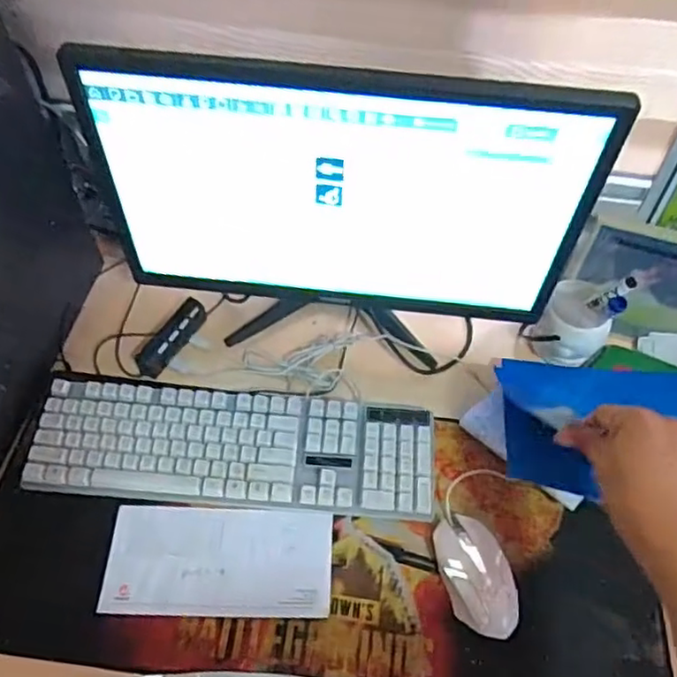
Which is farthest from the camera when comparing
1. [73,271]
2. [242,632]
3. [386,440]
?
[73,271]

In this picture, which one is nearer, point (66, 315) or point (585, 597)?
point (585, 597)

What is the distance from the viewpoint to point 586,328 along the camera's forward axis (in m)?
0.693

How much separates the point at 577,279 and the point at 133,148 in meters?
0.509

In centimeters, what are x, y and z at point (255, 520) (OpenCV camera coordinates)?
(-8.5, 18.6, 65.0)

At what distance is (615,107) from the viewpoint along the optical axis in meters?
0.503

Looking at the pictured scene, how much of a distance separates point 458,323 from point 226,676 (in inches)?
33.87

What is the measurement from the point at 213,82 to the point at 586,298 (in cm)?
45.7

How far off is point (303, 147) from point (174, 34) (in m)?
0.245

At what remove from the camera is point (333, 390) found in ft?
2.439

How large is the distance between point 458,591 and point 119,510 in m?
0.349

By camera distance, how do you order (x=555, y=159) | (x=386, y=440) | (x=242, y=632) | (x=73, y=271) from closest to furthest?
1. (x=555, y=159)
2. (x=242, y=632)
3. (x=386, y=440)
4. (x=73, y=271)

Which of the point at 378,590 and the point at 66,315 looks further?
the point at 66,315

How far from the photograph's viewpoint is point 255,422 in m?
0.698

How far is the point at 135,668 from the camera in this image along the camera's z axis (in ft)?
1.934

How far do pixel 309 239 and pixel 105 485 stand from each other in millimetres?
331

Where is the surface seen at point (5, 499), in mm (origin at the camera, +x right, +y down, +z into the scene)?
(-342, 166, 651)

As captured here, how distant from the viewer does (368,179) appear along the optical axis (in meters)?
0.585

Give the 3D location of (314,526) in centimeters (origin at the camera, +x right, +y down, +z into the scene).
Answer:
(-2.5, 19.3, 65.0)

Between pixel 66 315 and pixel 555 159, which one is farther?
pixel 66 315

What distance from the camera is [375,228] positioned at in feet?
2.077

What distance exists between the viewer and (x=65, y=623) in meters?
0.611

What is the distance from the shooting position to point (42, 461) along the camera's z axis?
0.665 meters
